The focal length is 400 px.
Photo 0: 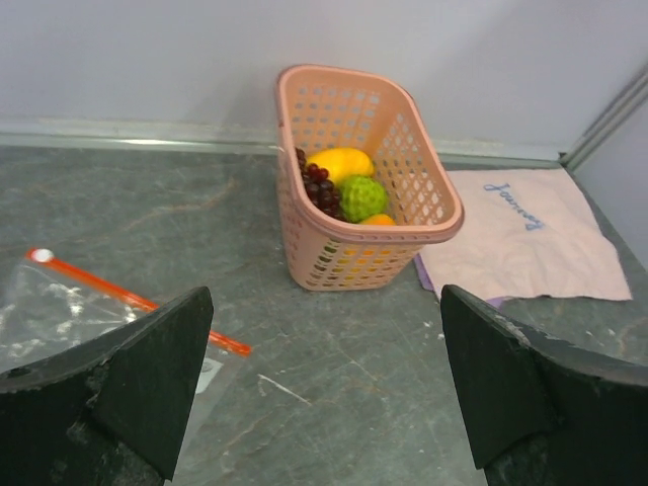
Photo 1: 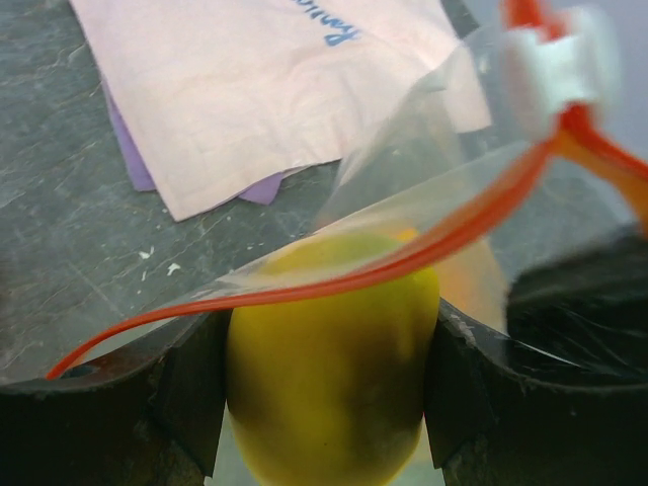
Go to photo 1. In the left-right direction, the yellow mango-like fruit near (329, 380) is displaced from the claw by 0.002 m right.
